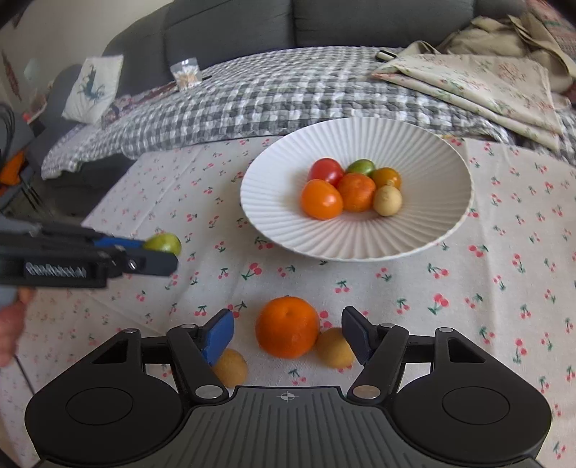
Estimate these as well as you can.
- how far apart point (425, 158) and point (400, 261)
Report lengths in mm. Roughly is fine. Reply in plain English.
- Point (425, 158) and point (400, 261) sit about 118 millimeters from each other.
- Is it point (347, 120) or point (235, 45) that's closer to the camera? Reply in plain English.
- Of the two, point (347, 120) and point (235, 45), the one nearest the camera is point (347, 120).
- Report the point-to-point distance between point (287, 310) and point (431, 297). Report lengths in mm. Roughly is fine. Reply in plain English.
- Point (287, 310) and point (431, 297) are 111 millimeters apart.
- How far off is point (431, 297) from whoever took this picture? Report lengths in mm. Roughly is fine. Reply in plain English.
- Seen from the camera, point (431, 297) lies at a depth of 177 millimeters.
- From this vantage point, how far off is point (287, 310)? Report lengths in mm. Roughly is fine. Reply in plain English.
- From where the picture was taken, point (287, 310) is about 145 millimeters away.
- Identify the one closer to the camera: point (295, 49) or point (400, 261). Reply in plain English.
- In the depth comparison of point (295, 49) and point (400, 261), the closer one is point (400, 261).
